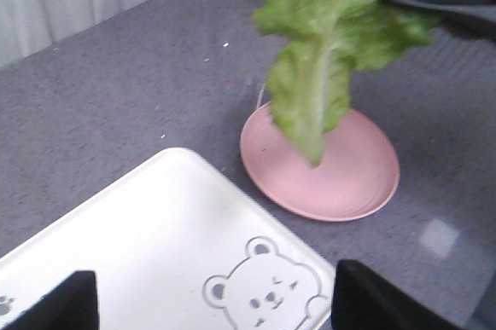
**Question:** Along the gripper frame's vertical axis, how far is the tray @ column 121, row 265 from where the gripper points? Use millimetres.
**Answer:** Down by 169 millimetres

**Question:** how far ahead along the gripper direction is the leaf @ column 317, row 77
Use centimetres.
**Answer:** 21.6 centimetres

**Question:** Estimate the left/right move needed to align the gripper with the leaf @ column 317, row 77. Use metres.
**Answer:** Right by 0.080 metres

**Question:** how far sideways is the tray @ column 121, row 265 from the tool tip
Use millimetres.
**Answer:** Left by 92 millimetres

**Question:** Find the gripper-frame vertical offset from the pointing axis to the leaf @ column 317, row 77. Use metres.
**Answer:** Up by 0.032 metres

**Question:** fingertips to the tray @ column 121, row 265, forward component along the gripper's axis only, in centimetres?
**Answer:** 28.3 centimetres

